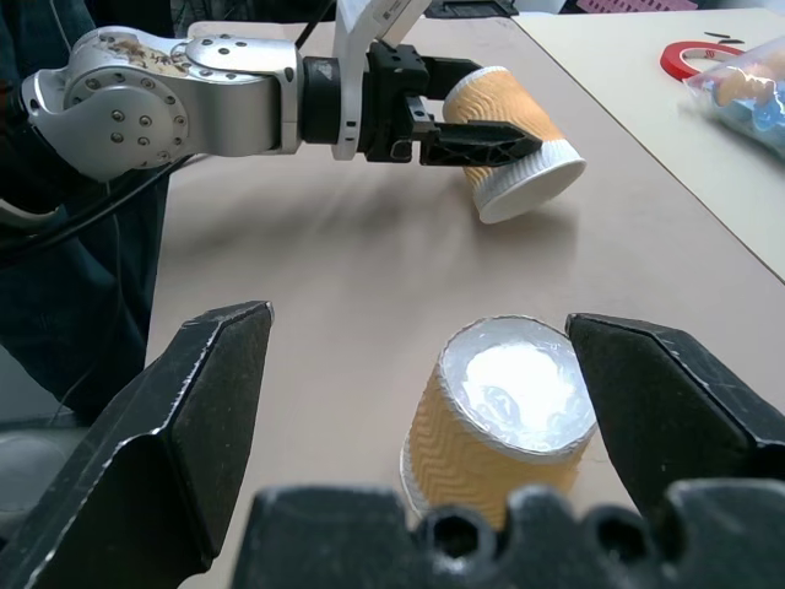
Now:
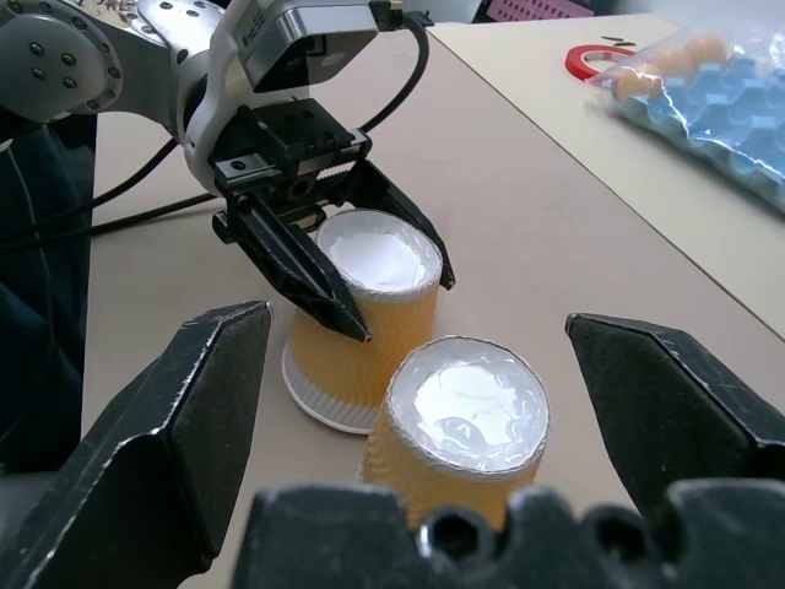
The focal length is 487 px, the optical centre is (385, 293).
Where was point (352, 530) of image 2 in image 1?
on the gripper
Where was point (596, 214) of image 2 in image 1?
[682, 226]
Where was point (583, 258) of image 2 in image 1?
[664, 273]
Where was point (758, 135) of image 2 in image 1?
out of view
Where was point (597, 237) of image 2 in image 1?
[682, 252]
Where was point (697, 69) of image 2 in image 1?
out of view
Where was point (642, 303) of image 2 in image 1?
[726, 328]
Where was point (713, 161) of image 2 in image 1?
out of view
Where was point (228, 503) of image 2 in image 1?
on the gripper
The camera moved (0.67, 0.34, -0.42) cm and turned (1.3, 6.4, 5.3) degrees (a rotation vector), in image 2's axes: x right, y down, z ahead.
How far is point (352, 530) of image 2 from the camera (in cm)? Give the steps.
Match in image 1: it moves with the camera, so can't triangulate
Estimated depth ≈ 4.6 cm
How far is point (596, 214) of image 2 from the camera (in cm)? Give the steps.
Match in image 1: (682, 226)
Lens distortion: small
With the camera's turn undone = (682, 226) rotated by (-1.3, -6.4, -5.3) degrees = (605, 218)
Parallax in x = 605 − 596 = 9 px, too small to triangulate
Estimated depth ≈ 38.0 cm
